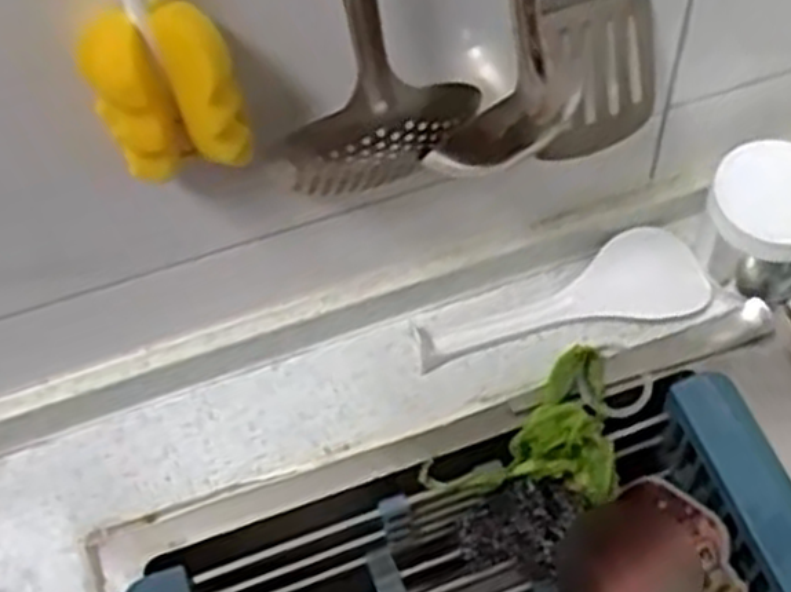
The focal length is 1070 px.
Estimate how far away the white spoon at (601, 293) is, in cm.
67.4
